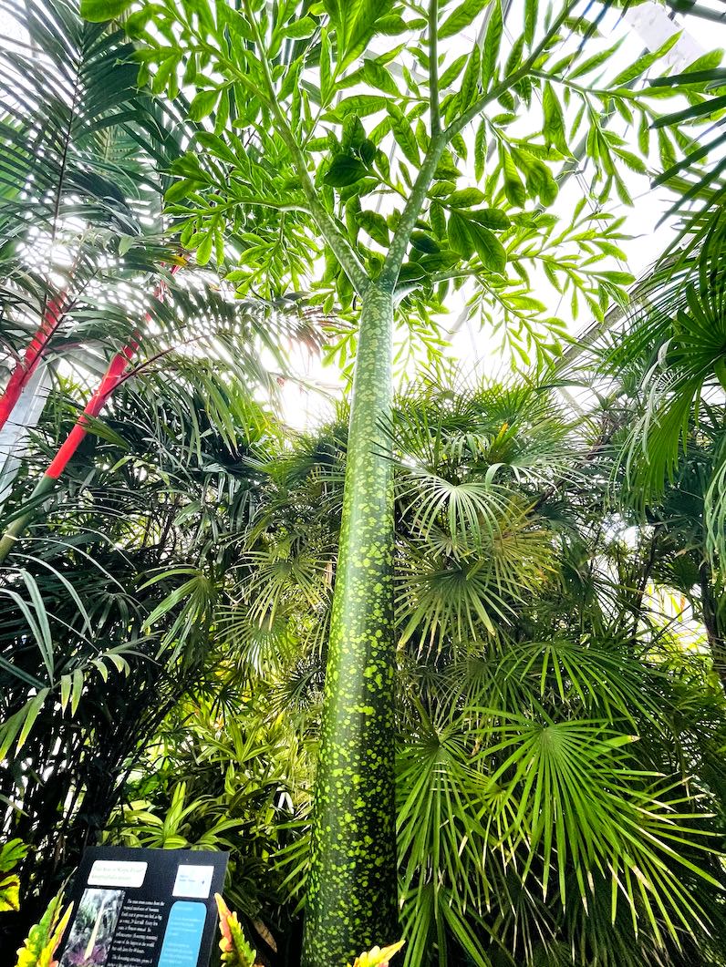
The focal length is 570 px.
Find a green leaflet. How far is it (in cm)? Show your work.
Location: (404, 133)
Endpoints: (389, 100), (417, 167)
Size in pixels = √((417 − 389)² + (167 − 100)²) = 73 px
Actual size ≈ 20.0 cm
Depth = focal length × actual size / size in pixels = 570 × 20.0 / 73 = 156.2 cm
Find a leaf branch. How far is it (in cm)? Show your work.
Location: (411, 212)
Endpoints: (384, 284), (442, 131)
Size in pixels = √((442 − 384)² + (284 − 131)²) = 164 px
Actual size ≈ 45.2 cm
Depth = focal length × actual size / size in pixels = 570 × 45.2 / 164 = 157.1 cm
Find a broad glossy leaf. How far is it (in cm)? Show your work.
Location: (554, 120)
Endpoints: (547, 81), (564, 154)
Size in pixels = √((564 − 547)² + (154 − 81)²) = 75 px
Actual size ≈ 20.9 cm
Depth = focal length × actual size / size in pixels = 570 × 20.9 / 75 = 158.8 cm
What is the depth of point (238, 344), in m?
1.716
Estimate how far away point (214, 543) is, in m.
2.117
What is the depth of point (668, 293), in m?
1.437
